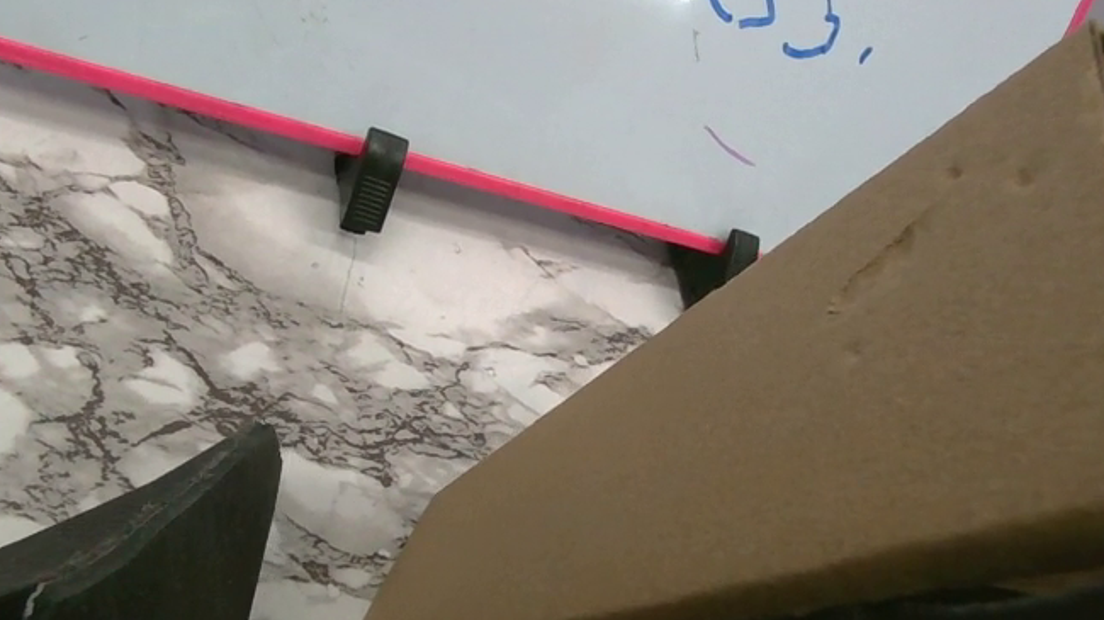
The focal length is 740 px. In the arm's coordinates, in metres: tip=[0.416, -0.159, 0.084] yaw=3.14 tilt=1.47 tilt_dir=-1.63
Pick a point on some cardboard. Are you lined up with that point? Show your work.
Cardboard: at (894, 427)
Where the gripper would land, going straight down: (339, 539)
Gap right in the picture ~ 0.004 m
Gap up in the picture ~ -0.037 m, ignoring height (the point only appears above the landing spot because of the viewpoint)
Picture right, in the arm's axes = (cos(yaw), sin(yaw)) = (cos(3.14), sin(3.14)) = (-1.000, 0.002)
Picture up, in the arm's axes = (-sin(yaw), cos(yaw)) = (-0.002, -1.000)
Move = gap right * picture right + gap up * picture up = 0.004 * (-1.000, 0.002) + (-0.037) * (-0.002, -1.000) = (-0.004, 0.037) m
Target = tip + move = (0.416, -0.159) + (-0.004, 0.037) = (0.412, -0.122) m
Distance to move = sqrt((-0.004)**2 + 0.037**2) = 0.037 m
Lined up (within 0.02 m)? 0.037 >= 0.02, so no
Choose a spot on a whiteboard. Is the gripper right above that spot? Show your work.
Whiteboard: at (664, 82)
Where the gripper would land, going straight down: (339, 539)
Gap right in the picture ~ 0.081 m
Gap up in the picture ~ 0.157 m
Picture right, in the arm's axes = (cos(yaw), sin(yaw)) = (cos(3.14), sin(3.14)) = (-1.000, 0.002)
Picture up, in the arm's axes = (-sin(yaw), cos(yaw)) = (-0.002, -1.000)
Move = gap right * picture right + gap up * picture up = 0.081 * (-1.000, 0.002) + 0.157 * (-0.002, -1.000) = (-0.081, -0.157) m
Target = tip + move = (0.416, -0.159) + (-0.081, -0.157) = (0.335, -0.316) m
Distance to move = sqrt((-0.081)**2 + (-0.157)**2) = 0.177 m
Lined up (within 0.02 m)? 0.177 >= 0.02, so no
